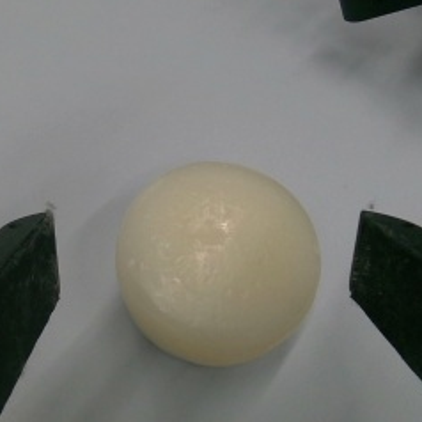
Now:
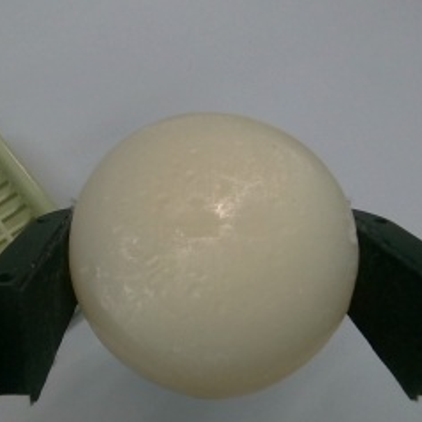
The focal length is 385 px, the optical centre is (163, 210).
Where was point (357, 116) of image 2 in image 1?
[21, 175]
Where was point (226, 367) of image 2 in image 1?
moved
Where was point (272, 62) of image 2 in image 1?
out of view
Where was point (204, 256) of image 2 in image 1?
moved
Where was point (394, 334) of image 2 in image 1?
on the gripper
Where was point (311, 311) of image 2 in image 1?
moved
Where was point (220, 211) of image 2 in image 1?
moved
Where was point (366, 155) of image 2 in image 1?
hidden
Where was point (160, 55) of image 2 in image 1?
out of view
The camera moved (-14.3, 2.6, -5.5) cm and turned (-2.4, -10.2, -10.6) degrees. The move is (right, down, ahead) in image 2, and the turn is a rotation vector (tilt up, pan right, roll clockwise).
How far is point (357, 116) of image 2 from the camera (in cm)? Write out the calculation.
Match in image 1: (21, 175)
Lens distortion: small
Without the rotation = (21, 175) rotated by (2.4, 10.2, 10.6) degrees = (104, 142)
Disparity in x = 104 - 357 = -253 px
Pixels from centre = 104 - 163 = -59 px
Depth = (focal length * move right - pixels from centre * move ahead) / disparity = (385 * (-14.3) - (-59) * (-5.5)) / (-253) = (-5505.5 - 324.5) / (-253) = -5830 / (-253) = 23.0 cm
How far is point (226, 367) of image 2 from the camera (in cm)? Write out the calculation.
Match in image 1: it moved, so can't triangulate
Depth ≈ 6.7 cm
